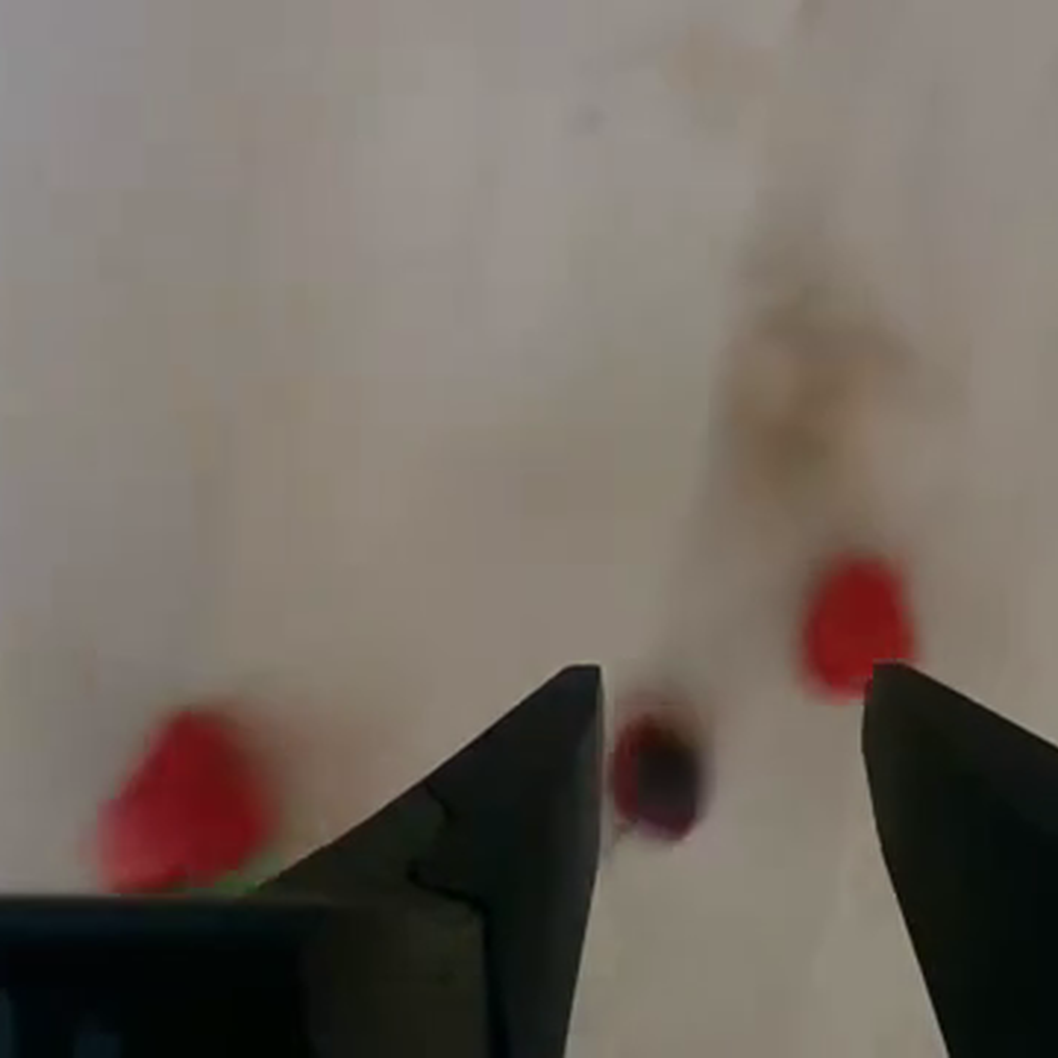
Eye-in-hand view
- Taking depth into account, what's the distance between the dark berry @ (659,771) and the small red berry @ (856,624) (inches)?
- roughly 2.1 inches
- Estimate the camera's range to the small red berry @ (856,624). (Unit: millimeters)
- It's roughly 201 millimeters from the lens.
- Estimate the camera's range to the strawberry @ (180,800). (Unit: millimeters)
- Maybe 207 millimeters.
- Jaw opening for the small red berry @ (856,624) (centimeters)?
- Best guess: 2.4 centimeters.
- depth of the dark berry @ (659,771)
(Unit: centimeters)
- Somewhere near 21.0 centimeters.
